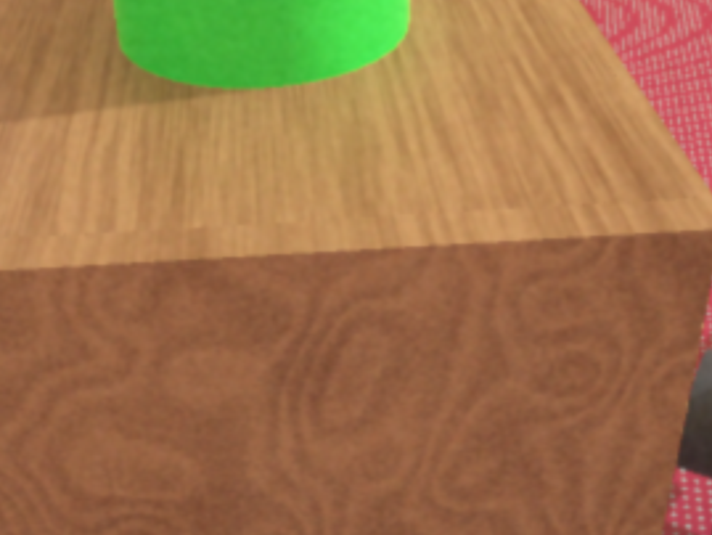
Q1. what depth is pixel (422, 27) at
A. 0.701m
B. 0.362m
A1. B

Q2. what depth is pixel (6, 417) at
A. 0.993m
B. 0.527m
C. 0.149m
D. 0.280m
A2. D

Q3. what depth is pixel (67, 448) at
A. 1.041m
B. 0.678m
C. 0.288m
D. 0.442m
A3. C

Q4. what depth is pixel (652, 303) at
A. 1.068m
B. 0.277m
C. 0.681m
D. 0.434m
A4. B

Q5. what depth is pixel (427, 417) at
A. 1.079m
B. 0.292m
C. 0.698m
D. 0.452m
A5. B

